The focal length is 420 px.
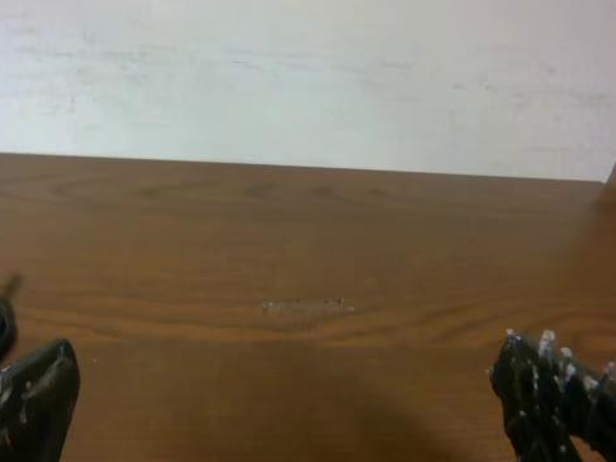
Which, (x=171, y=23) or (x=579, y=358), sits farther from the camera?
(x=171, y=23)

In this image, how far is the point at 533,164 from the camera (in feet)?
2.163

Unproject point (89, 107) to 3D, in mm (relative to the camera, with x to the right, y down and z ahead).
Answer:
(-298, -169, 544)

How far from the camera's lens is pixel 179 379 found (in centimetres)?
28.5

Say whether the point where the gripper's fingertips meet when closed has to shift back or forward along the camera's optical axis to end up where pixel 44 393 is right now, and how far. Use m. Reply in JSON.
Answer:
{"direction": "back", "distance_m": 0.017}

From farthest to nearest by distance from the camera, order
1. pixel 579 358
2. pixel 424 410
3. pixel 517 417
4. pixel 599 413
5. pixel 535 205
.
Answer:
pixel 535 205
pixel 579 358
pixel 424 410
pixel 517 417
pixel 599 413

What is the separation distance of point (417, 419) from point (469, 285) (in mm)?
173

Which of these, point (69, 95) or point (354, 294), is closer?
point (354, 294)

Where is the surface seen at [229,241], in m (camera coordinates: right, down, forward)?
(-0.084, 0.011, 0.436)

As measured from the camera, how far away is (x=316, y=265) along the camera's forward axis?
1.368ft

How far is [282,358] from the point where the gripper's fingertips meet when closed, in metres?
0.226

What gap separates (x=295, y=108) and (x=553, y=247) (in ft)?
1.189

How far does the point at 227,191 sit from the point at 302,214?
10.5 centimetres

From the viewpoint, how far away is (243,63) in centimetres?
53.9

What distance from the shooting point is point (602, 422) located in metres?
0.068

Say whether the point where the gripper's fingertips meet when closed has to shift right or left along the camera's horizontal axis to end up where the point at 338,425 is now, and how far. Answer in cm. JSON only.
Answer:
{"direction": "right", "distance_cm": 2.6}

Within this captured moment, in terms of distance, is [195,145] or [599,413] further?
[195,145]

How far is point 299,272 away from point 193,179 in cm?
23.6

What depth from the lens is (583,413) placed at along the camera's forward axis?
0.072 meters

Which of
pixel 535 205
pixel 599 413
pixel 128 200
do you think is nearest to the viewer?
pixel 599 413

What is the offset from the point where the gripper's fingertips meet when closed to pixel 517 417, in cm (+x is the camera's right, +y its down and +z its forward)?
(5.1, 0.5, -0.5)

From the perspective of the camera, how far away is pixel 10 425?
69mm

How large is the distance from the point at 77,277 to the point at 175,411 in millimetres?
172

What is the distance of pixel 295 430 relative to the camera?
264mm

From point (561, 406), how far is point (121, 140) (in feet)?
1.988

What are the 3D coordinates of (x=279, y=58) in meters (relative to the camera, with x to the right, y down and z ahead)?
(-0.039, -0.226, 0.541)

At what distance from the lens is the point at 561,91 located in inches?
23.77
